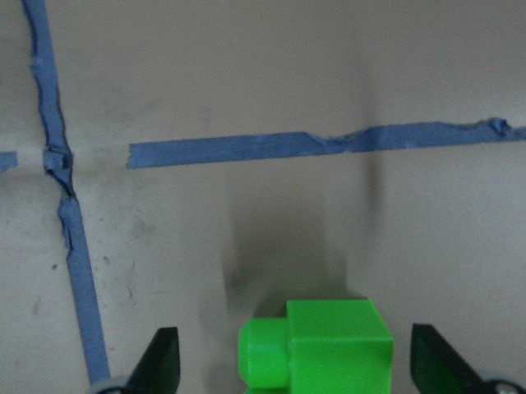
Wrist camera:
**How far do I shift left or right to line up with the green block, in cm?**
1.2 centimetres right

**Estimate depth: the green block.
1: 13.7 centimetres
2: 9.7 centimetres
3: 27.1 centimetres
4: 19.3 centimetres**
1: 13.7 centimetres

